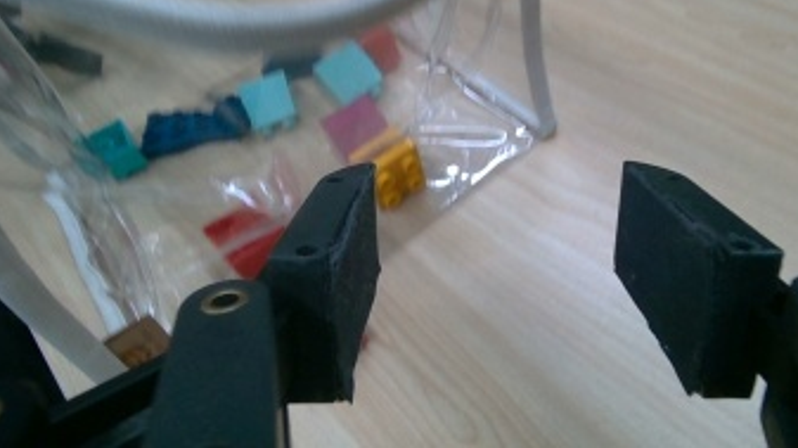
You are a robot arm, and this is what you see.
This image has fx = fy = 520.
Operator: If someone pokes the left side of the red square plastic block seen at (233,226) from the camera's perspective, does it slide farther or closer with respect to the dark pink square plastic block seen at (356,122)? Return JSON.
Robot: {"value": "closer"}
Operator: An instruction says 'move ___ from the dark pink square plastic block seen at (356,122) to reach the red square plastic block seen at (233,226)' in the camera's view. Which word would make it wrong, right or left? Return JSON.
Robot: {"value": "right"}
